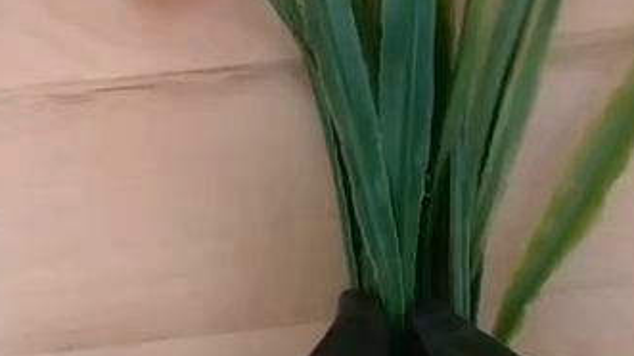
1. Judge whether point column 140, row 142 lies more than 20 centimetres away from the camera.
No
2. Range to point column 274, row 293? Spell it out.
Ten centimetres
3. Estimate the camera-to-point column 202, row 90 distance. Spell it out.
Ten centimetres
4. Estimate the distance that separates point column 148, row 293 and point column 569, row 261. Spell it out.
Seven centimetres
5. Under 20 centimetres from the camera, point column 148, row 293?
Yes
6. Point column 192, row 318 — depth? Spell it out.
Ten centimetres
